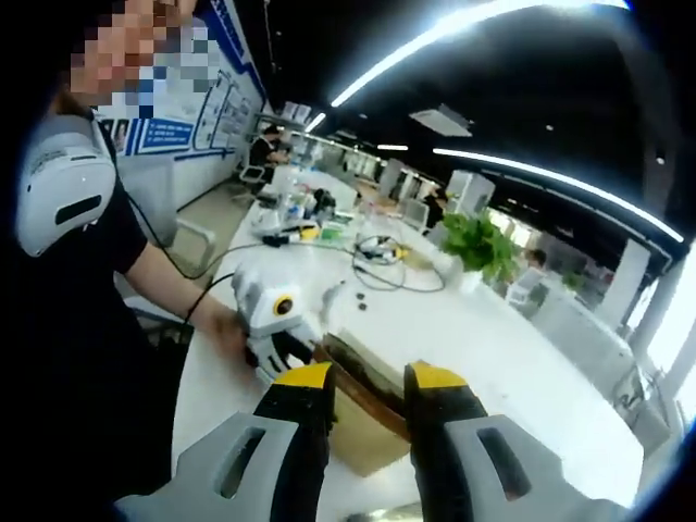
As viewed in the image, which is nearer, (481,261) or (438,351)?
(438,351)

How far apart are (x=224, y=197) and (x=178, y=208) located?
1.215 metres

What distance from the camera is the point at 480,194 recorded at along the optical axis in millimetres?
4659

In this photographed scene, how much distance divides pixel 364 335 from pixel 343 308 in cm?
8.2

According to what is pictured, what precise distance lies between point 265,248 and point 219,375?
449 millimetres

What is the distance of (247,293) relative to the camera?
0.760ft

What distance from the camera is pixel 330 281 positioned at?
1.992ft

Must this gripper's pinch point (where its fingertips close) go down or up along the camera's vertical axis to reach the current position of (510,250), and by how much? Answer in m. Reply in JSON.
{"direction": "up", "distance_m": 0.094}

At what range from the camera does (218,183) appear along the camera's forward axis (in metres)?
3.700

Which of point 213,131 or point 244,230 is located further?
point 213,131

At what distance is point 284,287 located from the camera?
0.805 feet

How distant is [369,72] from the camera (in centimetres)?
251.7

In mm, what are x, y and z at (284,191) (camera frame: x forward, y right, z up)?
(849, -326, 273)

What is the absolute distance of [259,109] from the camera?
14.848 ft

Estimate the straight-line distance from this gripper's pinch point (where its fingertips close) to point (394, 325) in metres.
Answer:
0.412

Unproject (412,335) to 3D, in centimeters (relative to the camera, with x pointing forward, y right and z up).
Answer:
(51.1, 10.7, -17.3)

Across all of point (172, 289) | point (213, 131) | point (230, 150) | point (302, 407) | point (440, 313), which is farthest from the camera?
point (230, 150)

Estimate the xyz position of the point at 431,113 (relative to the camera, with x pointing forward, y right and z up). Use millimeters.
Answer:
(3198, 1077, 2462)

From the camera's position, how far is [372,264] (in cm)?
80.7

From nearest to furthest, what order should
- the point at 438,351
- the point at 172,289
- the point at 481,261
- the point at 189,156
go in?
the point at 172,289 → the point at 438,351 → the point at 481,261 → the point at 189,156

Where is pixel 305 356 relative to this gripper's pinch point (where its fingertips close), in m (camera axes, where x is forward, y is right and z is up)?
(0.123, -0.084, -0.058)

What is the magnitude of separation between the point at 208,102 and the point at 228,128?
1.343 metres

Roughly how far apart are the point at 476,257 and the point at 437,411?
0.810m

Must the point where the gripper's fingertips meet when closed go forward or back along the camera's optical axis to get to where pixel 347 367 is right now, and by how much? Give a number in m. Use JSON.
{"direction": "forward", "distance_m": 0.046}

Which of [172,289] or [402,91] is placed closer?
[172,289]

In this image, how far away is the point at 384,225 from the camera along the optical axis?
1408 mm

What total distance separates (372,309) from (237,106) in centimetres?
460.8
